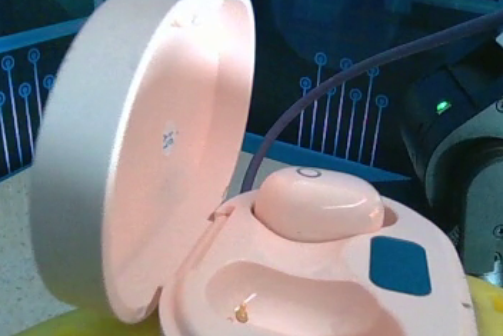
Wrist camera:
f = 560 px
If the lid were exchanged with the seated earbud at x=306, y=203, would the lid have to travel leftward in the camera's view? No
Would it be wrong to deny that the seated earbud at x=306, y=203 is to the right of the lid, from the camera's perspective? Yes
